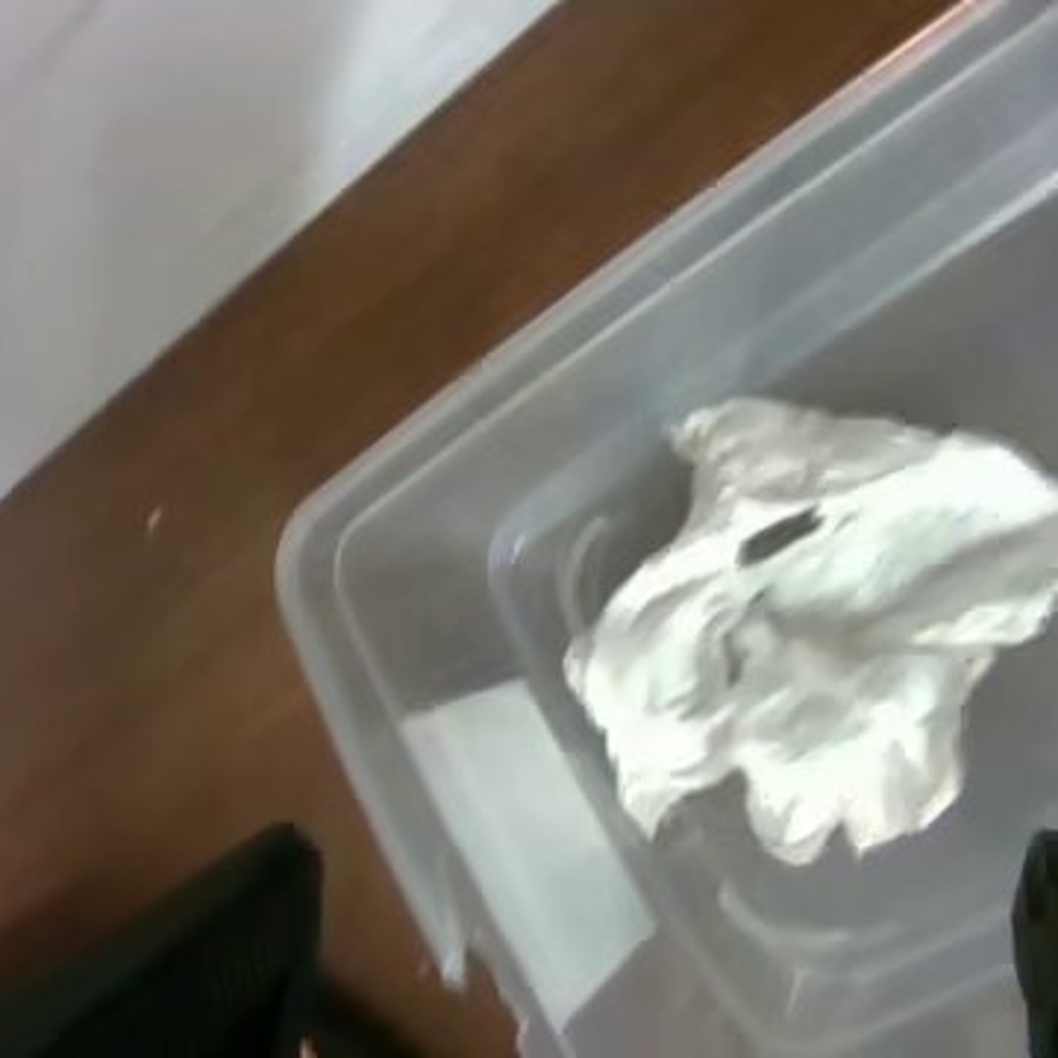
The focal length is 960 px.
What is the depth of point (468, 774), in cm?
23.8
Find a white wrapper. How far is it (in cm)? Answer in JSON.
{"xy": [883, 548], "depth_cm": 24.6}
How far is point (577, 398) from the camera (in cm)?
24.3
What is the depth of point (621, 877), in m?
0.271
